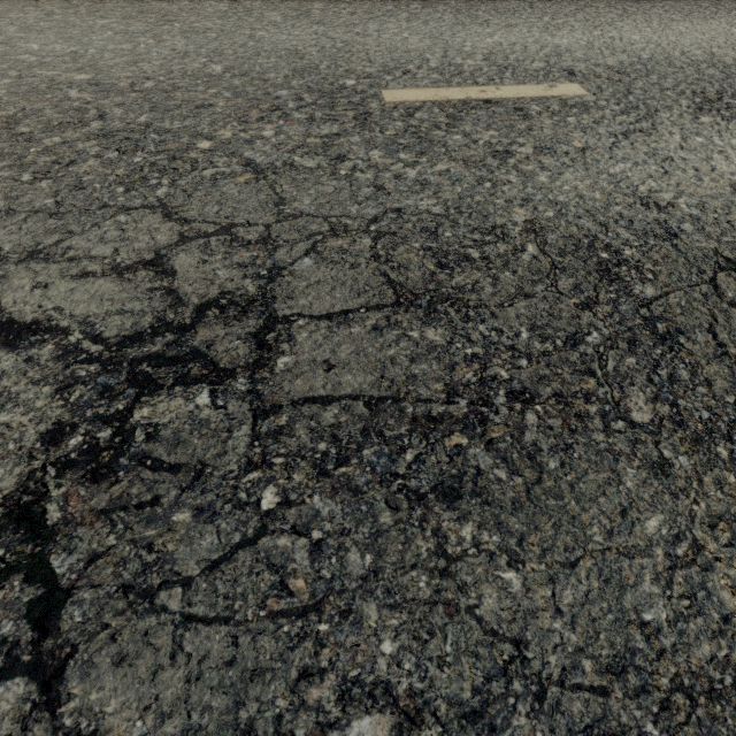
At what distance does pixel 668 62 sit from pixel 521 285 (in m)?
3.13

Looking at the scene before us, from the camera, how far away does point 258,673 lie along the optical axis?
972 millimetres

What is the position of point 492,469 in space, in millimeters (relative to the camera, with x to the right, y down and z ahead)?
(428, 349, 1263)

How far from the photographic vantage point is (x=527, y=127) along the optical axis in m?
2.39

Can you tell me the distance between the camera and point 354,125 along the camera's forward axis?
2303mm

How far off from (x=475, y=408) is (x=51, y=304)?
5.74 ft

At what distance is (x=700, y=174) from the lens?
2.20 meters

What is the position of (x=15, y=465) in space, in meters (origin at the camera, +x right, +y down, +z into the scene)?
(-1.14, 0.31, 1.19)

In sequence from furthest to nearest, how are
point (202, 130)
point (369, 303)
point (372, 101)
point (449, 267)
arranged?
point (372, 101) → point (202, 130) → point (449, 267) → point (369, 303)

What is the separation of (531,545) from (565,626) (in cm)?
22

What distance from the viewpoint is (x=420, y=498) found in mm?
1204

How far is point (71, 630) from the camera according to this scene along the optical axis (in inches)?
39.1

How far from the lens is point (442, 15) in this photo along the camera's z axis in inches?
137

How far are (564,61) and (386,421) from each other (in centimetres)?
349

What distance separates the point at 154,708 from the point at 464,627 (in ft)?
2.72

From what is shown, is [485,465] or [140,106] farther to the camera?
[140,106]

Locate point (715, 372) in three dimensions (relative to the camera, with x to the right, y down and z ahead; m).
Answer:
(1.42, 0.02, 1.50)

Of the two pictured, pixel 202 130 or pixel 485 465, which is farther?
pixel 202 130

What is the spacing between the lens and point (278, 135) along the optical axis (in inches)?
87.0

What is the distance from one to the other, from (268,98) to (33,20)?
7.89 feet

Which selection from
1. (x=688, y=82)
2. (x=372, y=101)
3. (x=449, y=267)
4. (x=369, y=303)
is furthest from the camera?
(x=688, y=82)

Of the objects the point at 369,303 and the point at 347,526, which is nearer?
the point at 347,526

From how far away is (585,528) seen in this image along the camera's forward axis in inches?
46.7
